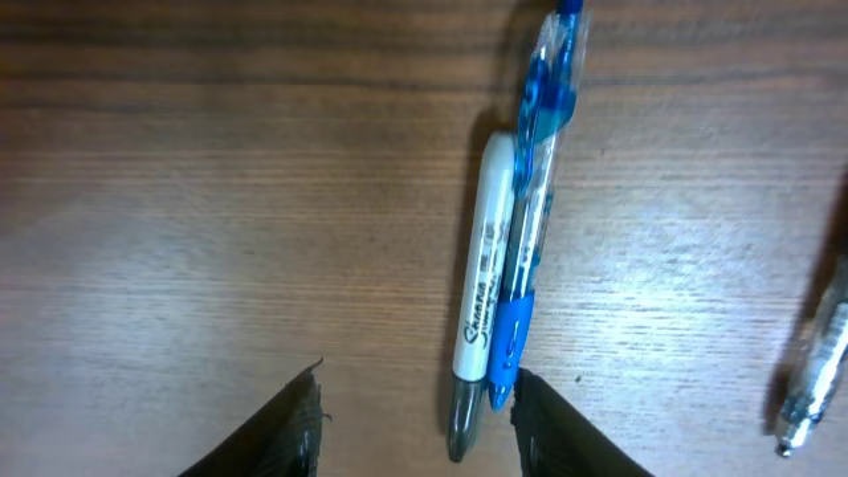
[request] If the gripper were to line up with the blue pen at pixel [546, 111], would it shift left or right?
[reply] right
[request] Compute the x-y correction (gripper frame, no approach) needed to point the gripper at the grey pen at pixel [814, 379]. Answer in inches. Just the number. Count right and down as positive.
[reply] 5.3, 1.3
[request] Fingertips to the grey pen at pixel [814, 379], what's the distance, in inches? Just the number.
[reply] 5.7
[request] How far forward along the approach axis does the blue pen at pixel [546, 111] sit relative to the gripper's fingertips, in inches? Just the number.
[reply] 1.7
